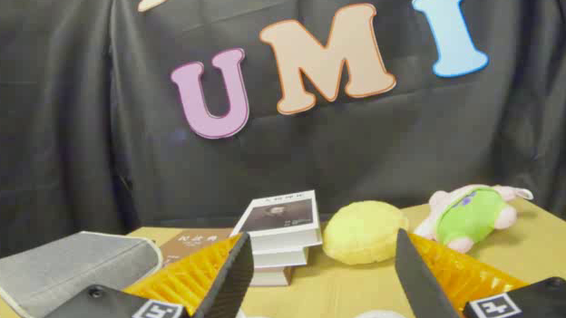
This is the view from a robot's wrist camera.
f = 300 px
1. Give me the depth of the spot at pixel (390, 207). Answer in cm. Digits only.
51.5
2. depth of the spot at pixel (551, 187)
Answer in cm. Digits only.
64.4
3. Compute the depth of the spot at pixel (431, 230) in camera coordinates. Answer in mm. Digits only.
470
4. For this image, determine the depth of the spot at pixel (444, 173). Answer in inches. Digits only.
30.5
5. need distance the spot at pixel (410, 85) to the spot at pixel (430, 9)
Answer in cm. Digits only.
28.7
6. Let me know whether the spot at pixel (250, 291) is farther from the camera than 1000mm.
No
